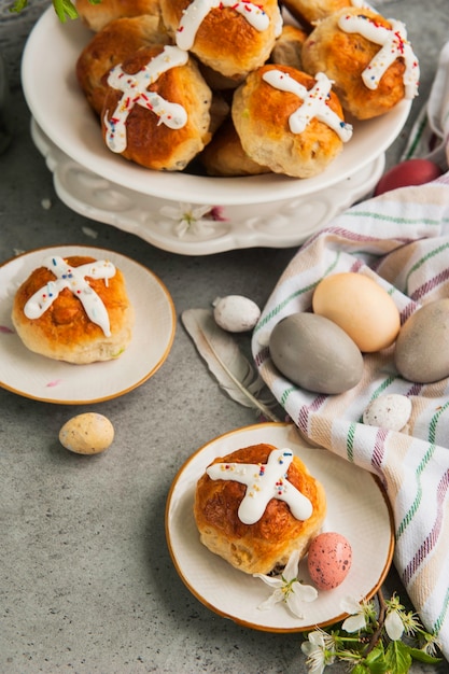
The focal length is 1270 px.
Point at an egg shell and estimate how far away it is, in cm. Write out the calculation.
Position in the image: (316, 353)
Edges: (274, 328), (360, 379)
Span in pixels = √((360 − 274)² + (379 − 328)²) = 100 px
True span ≈ 5.7 cm
Depth = focal length × true span / span in pixels = 1270 × 5.7 / 100 = 72.4 cm
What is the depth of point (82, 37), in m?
0.830
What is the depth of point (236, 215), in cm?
78.5
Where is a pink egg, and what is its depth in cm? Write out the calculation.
Position in the image: (408, 174)
Edges: (376, 186), (438, 166)
Span in pixels = √((438 − 376)² + (186 − 166)²) = 65 px
True span ≈ 4.3 cm
Depth = focal length × true span / span in pixels = 1270 × 4.3 / 65 = 84.0 cm
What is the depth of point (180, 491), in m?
0.692
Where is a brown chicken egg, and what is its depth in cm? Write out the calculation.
Position in the image: (359, 309)
Edges: (322, 280), (395, 338)
Span in pixels = √((395 − 322)² + (338 − 280)²) = 93 px
True span ≈ 5.5 cm
Depth = focal length × true span / span in pixels = 1270 × 5.5 / 93 = 75.1 cm
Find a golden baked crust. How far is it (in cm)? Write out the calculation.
Position in the image: (265, 531)
Edges: (194, 515), (324, 517)
Span in pixels = √((324 − 194)² + (517 − 515)²) = 130 px
True span ≈ 6.8 cm
Depth = focal length × true span / span in pixels = 1270 × 6.8 / 130 = 66.4 cm
